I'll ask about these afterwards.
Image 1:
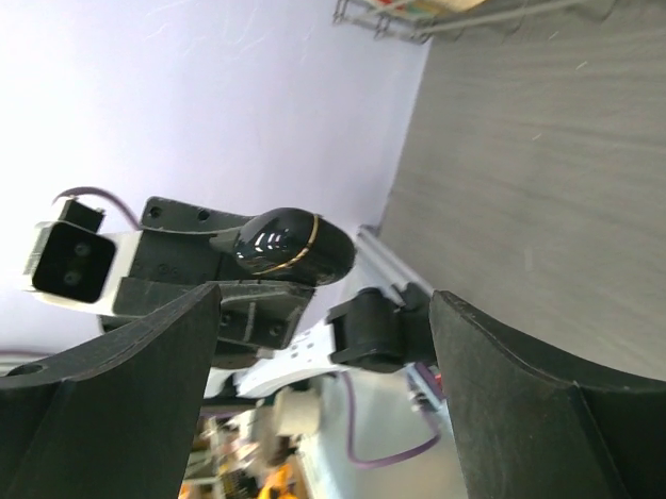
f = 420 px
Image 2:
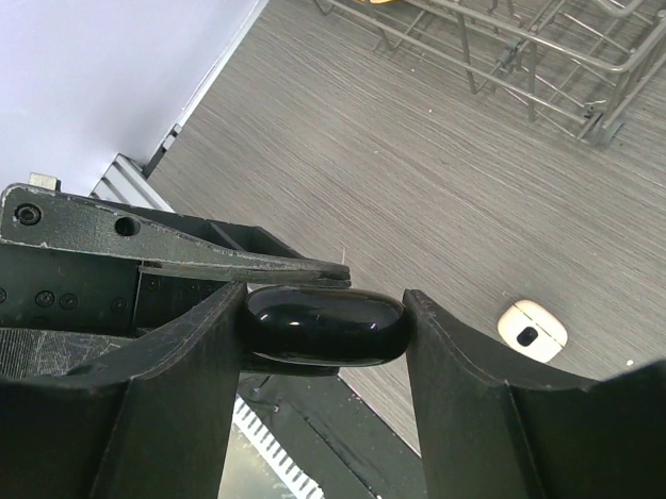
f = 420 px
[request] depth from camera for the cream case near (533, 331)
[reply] 14.3 in
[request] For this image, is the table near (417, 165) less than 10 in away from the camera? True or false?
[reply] False
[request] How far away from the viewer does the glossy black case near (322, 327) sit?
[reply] 4.8 in
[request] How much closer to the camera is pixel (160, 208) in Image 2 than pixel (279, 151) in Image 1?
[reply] 4.0 in
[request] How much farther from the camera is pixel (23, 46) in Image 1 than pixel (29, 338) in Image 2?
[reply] 15.0 in
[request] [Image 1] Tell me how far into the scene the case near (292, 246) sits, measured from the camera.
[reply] 7.1 in
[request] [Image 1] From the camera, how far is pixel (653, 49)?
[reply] 12.7 in
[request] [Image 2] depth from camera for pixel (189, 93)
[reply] 25.1 in
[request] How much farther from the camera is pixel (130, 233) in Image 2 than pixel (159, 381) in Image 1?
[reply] 2.3 in
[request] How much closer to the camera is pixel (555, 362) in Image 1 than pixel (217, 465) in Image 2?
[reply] 1.3 in
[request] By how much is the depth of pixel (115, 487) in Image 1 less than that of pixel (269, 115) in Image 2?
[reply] 18.0 in
